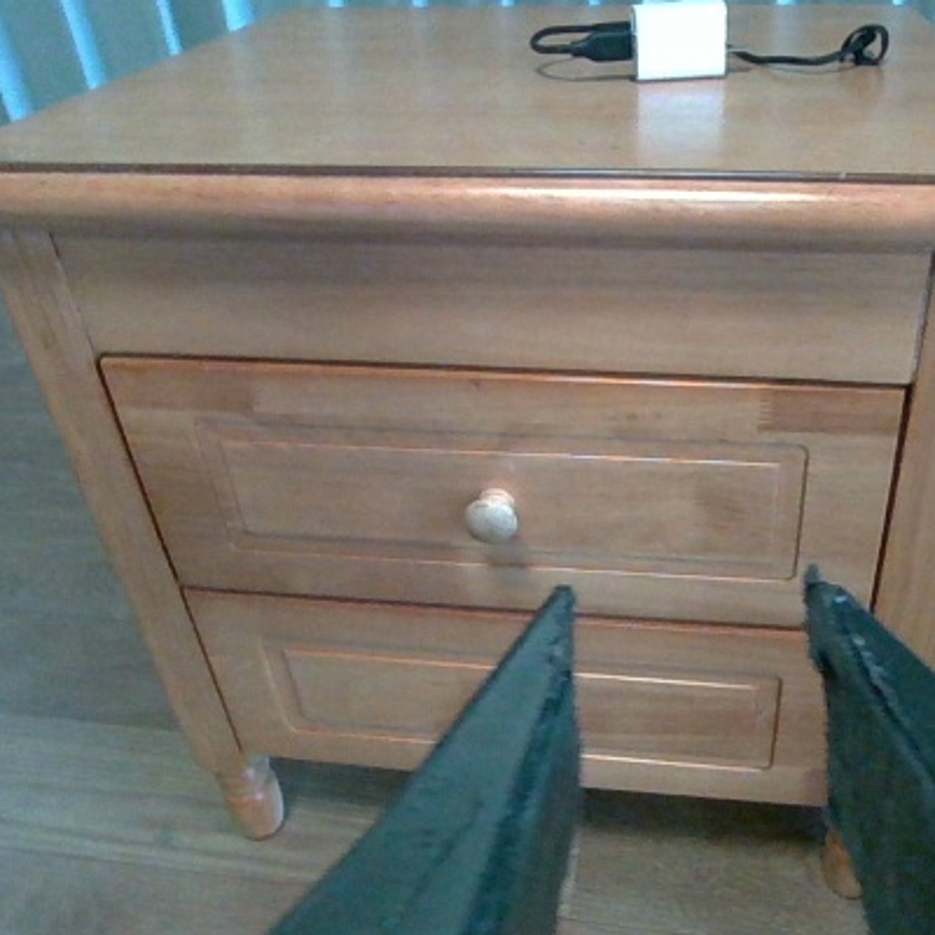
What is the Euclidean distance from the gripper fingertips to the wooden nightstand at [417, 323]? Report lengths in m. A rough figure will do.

Around 0.32m.

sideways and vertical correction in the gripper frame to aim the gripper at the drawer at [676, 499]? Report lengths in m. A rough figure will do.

0.03m to the right, 0.19m down.

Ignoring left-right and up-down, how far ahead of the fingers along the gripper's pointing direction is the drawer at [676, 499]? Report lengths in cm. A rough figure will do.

Around 28cm.

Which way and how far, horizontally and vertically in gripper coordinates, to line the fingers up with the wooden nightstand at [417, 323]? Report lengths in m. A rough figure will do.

0.09m to the left, 0.11m down.

